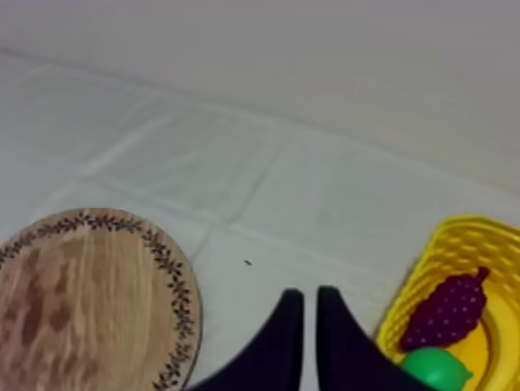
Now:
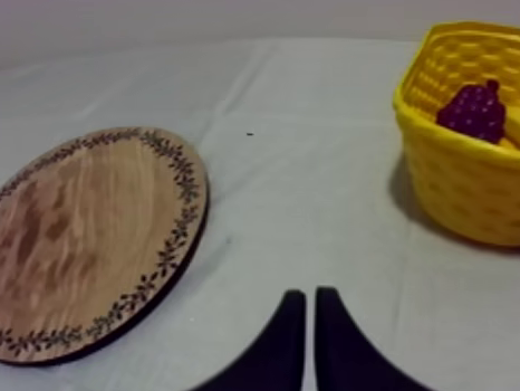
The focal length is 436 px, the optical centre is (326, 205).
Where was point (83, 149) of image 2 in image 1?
[86, 226]
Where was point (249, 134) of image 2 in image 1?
[247, 262]
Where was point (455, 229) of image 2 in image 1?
out of view
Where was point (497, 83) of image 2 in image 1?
[488, 270]
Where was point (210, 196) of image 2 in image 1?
[202, 334]
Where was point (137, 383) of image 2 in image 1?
out of view
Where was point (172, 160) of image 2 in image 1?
[171, 278]
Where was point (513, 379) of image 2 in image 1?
out of view
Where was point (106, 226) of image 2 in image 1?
[106, 334]
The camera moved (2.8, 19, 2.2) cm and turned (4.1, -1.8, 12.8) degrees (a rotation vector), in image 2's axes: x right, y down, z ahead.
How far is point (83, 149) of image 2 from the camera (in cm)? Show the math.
Same point in image 1: (86, 226)
Lens distortion: too large to triangulate
Depth by eye ≈ 46.1 cm
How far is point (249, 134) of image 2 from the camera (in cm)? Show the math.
Same point in image 1: (247, 262)
Lens distortion: small
With the camera's turn undone = (247, 262) rotated by (-4.1, 1.8, -12.8) degrees = (278, 308)
Disparity in y = 308 - 134 = 174 px
Pixels from centre = 308 - 205 = 103 px
Depth = (focal length × move down - pixels from centre × move ahead) / disparity = (436 × 19 - 103 × 2.2) / 174 = (8284 - 226.6) / 174 = 8057.4 / 174 = 46.3 cm
